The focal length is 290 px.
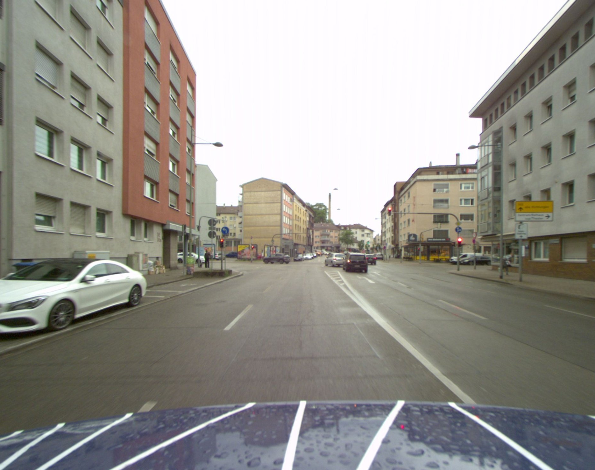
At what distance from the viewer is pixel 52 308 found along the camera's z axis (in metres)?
5.71

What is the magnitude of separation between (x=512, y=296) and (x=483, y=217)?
16978 mm

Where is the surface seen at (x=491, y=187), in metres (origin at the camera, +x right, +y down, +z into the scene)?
(16.73, -3.99, 24.90)

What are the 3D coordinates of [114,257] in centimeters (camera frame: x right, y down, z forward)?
(-968, 126, 1559)

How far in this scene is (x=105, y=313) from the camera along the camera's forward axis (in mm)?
7311

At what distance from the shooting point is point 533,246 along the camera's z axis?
66.9 ft

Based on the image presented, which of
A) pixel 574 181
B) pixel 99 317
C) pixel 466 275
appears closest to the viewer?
pixel 99 317

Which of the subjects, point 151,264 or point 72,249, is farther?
point 151,264

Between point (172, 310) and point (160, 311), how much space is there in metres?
0.33

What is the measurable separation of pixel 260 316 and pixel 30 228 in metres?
9.29

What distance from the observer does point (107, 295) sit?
7333mm

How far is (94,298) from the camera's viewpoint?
688 cm

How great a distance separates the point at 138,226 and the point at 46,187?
298 inches

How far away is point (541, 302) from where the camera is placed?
10376mm

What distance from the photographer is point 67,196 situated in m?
12.4

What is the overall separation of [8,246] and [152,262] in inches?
403

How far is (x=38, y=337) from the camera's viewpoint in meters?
5.40

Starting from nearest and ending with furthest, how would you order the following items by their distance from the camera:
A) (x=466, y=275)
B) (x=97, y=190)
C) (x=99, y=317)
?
(x=99, y=317)
(x=97, y=190)
(x=466, y=275)

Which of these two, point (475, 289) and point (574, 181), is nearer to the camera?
point (475, 289)

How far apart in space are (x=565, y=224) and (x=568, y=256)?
197 cm

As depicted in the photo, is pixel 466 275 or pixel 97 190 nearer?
pixel 97 190

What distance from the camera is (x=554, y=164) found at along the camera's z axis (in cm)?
1841

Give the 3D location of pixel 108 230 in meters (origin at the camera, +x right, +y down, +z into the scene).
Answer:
(-9.84, -0.17, 15.43)
